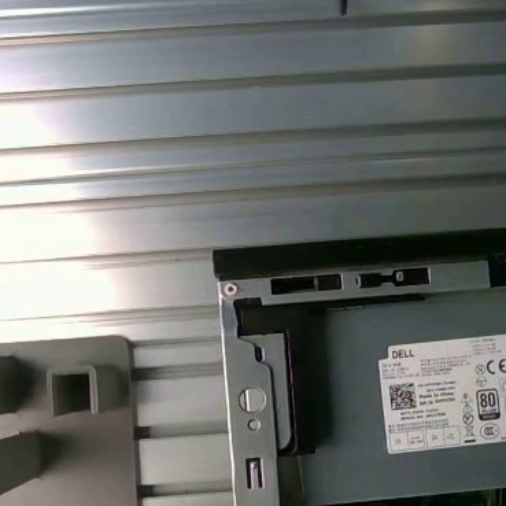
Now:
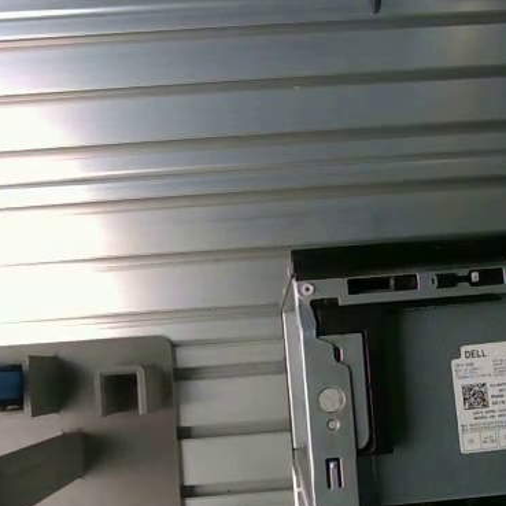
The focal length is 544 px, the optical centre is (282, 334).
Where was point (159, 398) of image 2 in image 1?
[116, 397]
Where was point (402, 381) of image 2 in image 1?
[328, 382]
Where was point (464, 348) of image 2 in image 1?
[391, 349]
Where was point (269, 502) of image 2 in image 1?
[225, 502]
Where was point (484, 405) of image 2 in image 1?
[412, 405]
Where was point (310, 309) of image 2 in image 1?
[233, 309]
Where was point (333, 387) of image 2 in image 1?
[254, 387]
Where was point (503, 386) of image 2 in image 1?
[431, 386]
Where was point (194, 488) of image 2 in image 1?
[151, 488]
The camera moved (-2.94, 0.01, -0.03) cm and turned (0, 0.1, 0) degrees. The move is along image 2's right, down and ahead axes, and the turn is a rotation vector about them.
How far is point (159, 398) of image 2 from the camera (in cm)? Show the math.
In image 1: (116, 397)
Lens distortion: small
Without the rotation = (116, 397) rotated by (0, -0.1, 0) degrees = (115, 397)
Disparity in x = 115 - 159 = -44 px
Pixels from centre = 115 - 282 = -167 px
Depth = (focal length * move right - pixels from centre * move ahead) / disparity = (544 * (-2.94) - (-167) * (-0.03)) / (-44) = (-1599.36 - 5.01) / (-44) = -1604.37 / (-44) = 36.5 cm
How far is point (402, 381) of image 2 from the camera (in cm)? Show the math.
In image 1: (328, 382)
Lens distortion: small
Without the rotation = (328, 382) rotated by (0, -0.1, 0) degrees = (327, 382)
Disparity in x = 327 - 402 = -75 px
Pixels from centre = 327 - 282 = 45 px
Depth = (focal length * move right - pixels from centre * move ahead) / disparity = (544 * (-2.94) - 45 * (-0.03)) / (-75) = (-1599.36 - (-1.35)) / (-75) = -1598.01 / (-75) = 21.3 cm
